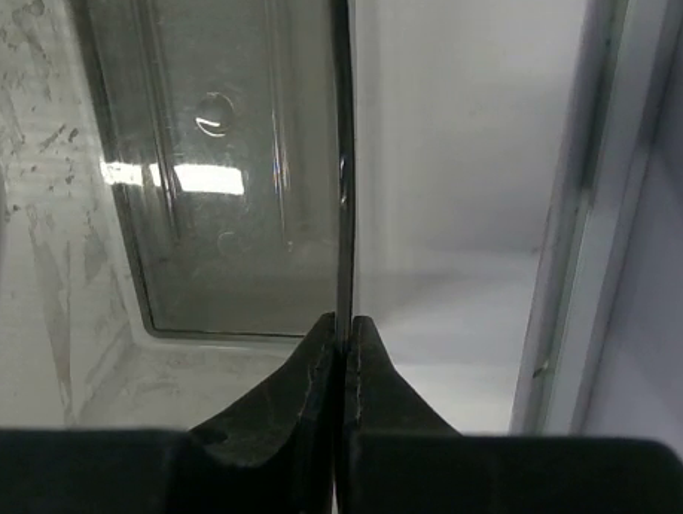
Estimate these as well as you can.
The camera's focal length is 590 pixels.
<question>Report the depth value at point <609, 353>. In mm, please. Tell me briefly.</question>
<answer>Maybe 191 mm.</answer>
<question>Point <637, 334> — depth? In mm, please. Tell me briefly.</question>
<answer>Close to 176 mm.</answer>
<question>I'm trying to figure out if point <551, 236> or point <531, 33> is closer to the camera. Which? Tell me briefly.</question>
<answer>Point <531, 33> is in front.</answer>
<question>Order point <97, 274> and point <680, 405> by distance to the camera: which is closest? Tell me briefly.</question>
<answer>The nearer one is point <680, 405>.</answer>
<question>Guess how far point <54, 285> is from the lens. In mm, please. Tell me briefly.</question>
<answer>It's roughly 184 mm from the lens.</answer>
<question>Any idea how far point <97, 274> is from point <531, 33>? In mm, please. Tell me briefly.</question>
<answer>141 mm or so.</answer>
